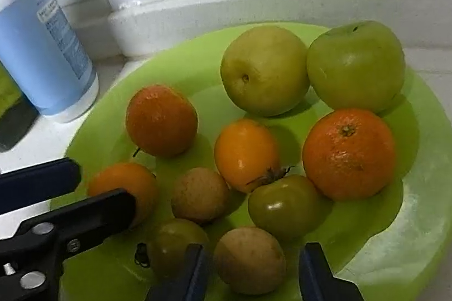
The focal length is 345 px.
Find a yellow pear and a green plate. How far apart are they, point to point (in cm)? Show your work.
Yellow pear: at (263, 70), depth ≈ 16.9 cm
Green plate: at (432, 179), depth ≈ 14.0 cm
Difference across the image ≈ 9.3 cm
Depth difference = 16.9 - 14.0 = 2.9 cm
Total distance = √(difference across the image² + depth difference²) = √(9.3² + 2.9²) = 9.7 cm
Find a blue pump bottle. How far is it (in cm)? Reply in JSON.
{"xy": [31, 39], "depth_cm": 18.8}
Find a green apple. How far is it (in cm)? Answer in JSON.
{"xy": [357, 66], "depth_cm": 14.7}
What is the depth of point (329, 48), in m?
0.155
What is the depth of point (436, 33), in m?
0.210
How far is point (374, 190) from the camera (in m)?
0.140
